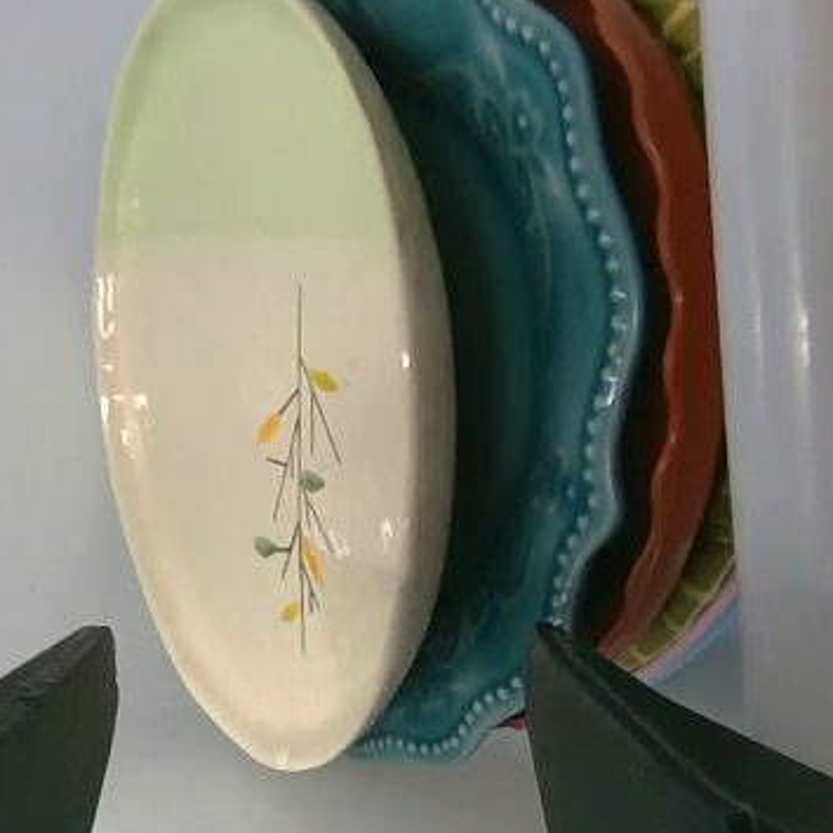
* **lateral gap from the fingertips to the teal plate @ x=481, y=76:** 3 cm to the right.
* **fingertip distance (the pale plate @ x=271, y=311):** 11 cm.
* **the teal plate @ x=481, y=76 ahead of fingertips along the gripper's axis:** 10 cm.
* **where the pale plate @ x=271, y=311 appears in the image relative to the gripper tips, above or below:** Above.
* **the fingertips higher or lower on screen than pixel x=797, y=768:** Higher.
